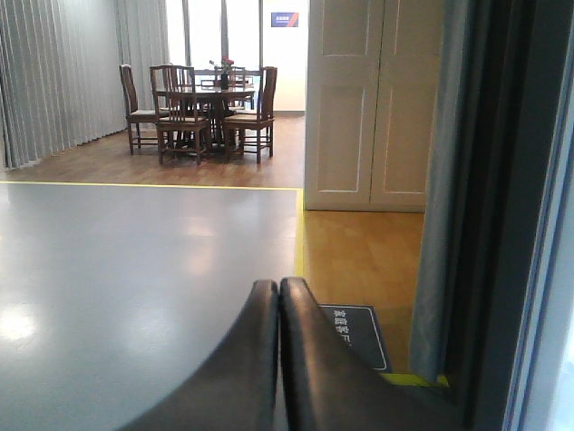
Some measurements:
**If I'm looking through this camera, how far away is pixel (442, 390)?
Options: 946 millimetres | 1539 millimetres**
1539 millimetres

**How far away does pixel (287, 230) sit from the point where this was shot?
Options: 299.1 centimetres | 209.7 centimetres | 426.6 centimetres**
299.1 centimetres

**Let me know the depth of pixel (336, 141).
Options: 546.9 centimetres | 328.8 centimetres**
328.8 centimetres

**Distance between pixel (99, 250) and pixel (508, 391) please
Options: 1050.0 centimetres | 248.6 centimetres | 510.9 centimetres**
248.6 centimetres

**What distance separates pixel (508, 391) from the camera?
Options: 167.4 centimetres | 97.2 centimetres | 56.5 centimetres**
56.5 centimetres

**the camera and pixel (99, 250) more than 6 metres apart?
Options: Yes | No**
No

